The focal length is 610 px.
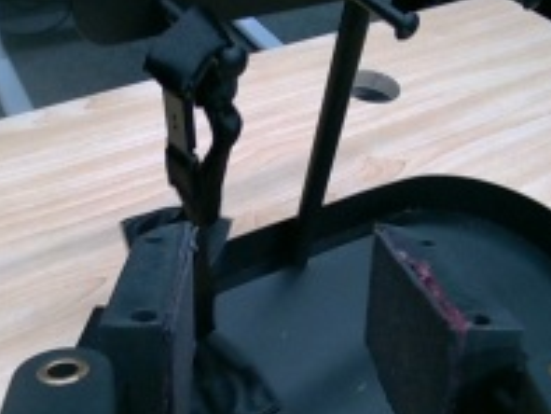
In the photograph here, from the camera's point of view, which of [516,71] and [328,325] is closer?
[328,325]

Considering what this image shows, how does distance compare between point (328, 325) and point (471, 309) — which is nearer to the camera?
point (471, 309)

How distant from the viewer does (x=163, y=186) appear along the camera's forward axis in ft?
1.305

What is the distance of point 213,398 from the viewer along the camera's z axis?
0.750 ft

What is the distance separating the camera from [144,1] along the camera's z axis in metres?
0.177

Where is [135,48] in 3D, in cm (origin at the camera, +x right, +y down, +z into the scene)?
(-39.6, -44.3, 170.6)

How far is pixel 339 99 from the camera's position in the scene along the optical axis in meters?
0.275

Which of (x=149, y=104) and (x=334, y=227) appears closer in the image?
(x=334, y=227)

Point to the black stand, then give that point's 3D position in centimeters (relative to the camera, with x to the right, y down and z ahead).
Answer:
(331, 116), at (2.5, -4.1, 28.2)

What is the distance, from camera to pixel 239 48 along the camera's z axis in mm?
159

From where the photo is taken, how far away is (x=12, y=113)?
1400 mm

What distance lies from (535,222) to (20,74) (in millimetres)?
1467

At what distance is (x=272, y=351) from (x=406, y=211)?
0.462ft

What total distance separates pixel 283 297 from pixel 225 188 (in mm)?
97

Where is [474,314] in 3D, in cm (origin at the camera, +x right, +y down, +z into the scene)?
(2.4, 1.3, 7.7)

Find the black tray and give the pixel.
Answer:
[538,253]

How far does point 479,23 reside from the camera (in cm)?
62.0

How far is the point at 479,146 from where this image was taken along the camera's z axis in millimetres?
471

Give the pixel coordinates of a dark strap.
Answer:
(197, 116)

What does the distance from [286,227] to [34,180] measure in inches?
6.75
